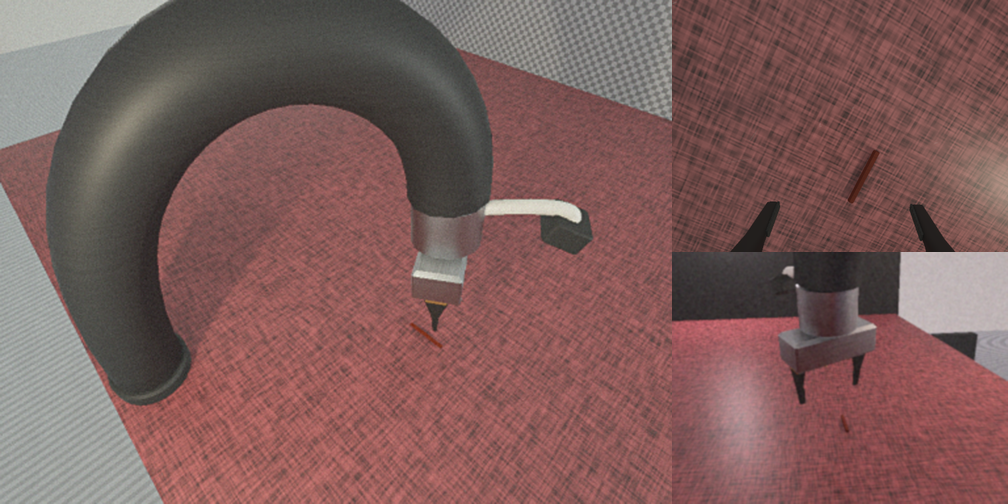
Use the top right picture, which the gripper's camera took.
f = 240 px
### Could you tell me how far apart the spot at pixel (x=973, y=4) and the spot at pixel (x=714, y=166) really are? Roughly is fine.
231 mm

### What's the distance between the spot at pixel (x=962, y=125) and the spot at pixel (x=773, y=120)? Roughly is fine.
About 151 mm, straight-line.

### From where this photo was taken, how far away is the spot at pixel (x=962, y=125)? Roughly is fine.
195 mm or so.

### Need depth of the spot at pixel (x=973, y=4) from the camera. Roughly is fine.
174 mm or so.

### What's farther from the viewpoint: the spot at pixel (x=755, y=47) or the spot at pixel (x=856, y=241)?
My answer is the spot at pixel (x=856, y=241).

